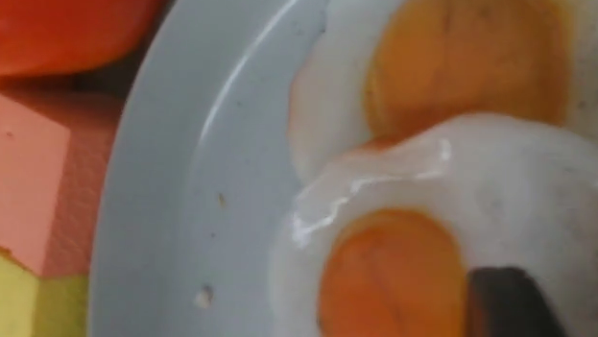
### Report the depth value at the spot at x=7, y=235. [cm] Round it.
22cm

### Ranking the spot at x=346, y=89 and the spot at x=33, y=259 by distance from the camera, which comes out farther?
the spot at x=33, y=259

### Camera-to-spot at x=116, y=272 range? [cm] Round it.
21cm

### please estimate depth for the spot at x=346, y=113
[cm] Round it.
17cm

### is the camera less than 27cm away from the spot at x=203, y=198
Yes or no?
yes

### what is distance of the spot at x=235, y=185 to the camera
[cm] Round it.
20cm

